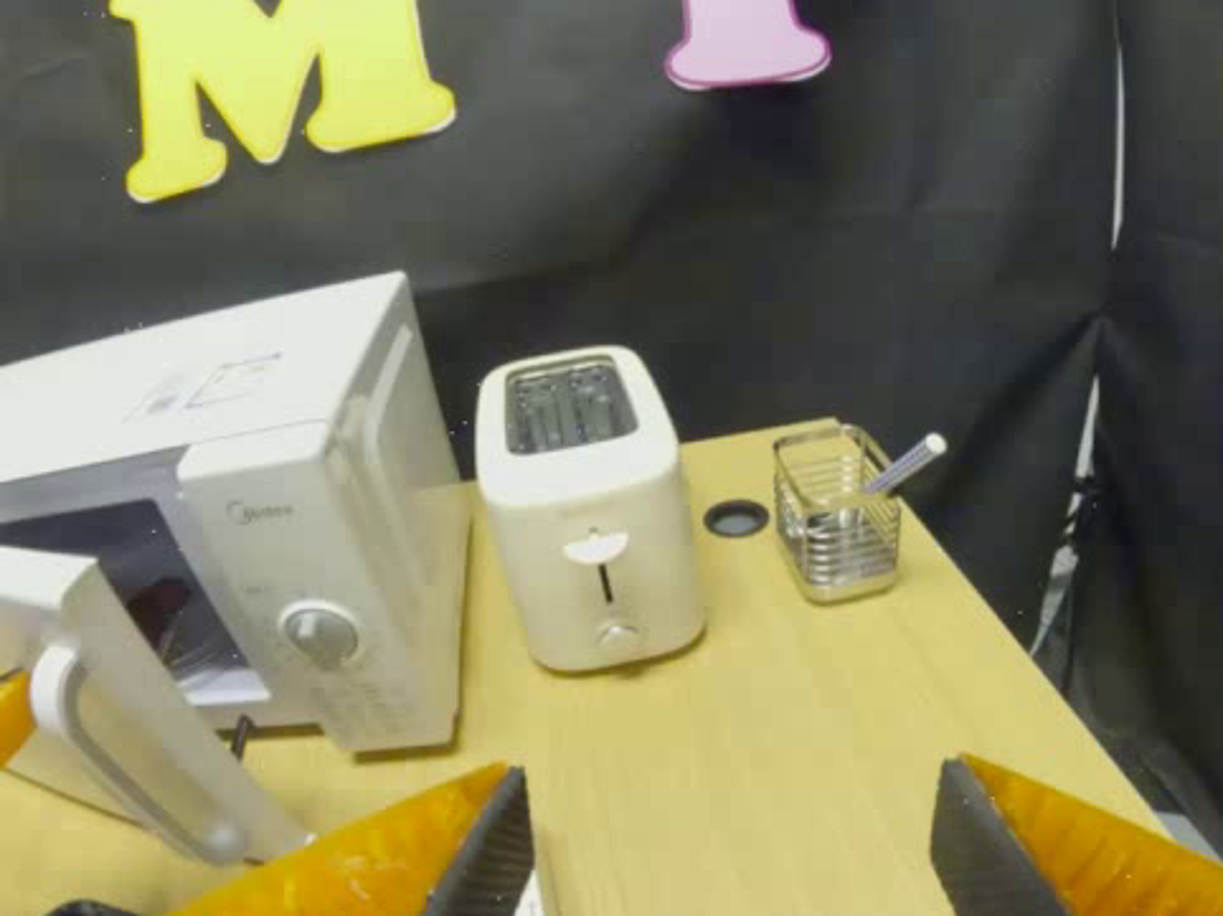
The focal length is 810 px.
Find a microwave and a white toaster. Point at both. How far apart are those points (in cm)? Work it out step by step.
Microwave: pixel (206, 511), depth: about 34.3 cm
White toaster: pixel (589, 511), depth: about 46.8 cm
Gap in the image plane: about 17.7 cm
Depth gap = 46.8 - 34.3 = 12.5 cm
Straight-line distance = sqrt(gap in the image plane^2 + depth gap^2) = sqrt(17.7^2 + 12.5^2) = 21.7 cm
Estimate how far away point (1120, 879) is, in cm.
8.8
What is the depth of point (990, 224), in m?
0.86
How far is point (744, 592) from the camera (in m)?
0.59
